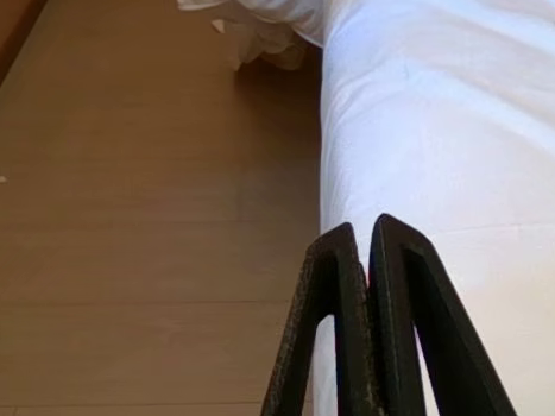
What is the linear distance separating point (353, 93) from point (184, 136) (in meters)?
1.003

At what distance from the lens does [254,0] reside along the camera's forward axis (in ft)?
4.025

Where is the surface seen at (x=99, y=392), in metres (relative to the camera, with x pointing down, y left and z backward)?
(0.262, 0.252, -1.069)

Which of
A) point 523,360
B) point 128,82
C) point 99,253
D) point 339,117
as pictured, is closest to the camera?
point 523,360

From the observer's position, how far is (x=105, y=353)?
112.8 cm

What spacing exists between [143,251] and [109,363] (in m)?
0.247

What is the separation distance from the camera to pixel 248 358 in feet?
3.637

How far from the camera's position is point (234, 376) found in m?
1.086

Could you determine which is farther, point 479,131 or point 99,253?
point 99,253

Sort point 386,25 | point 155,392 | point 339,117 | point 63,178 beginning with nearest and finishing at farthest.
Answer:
point 339,117 < point 386,25 < point 155,392 < point 63,178

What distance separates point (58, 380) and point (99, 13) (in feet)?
3.998

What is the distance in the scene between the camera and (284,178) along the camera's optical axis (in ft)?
4.740

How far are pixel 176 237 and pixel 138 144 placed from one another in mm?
305

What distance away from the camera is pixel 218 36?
1.917 meters

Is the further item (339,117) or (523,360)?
(339,117)

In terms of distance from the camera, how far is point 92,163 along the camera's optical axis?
59.45 inches

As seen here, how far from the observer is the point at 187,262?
50.37 inches

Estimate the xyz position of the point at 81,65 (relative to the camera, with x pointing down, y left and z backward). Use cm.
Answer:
(-32.6, 45.3, -181.8)

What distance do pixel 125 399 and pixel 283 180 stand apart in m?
0.550

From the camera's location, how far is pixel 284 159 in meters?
1.492

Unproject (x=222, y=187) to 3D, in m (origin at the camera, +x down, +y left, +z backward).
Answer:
(-0.037, 0.100, -1.433)

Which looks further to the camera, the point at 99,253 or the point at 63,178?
the point at 63,178

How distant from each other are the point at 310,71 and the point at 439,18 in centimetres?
113.3
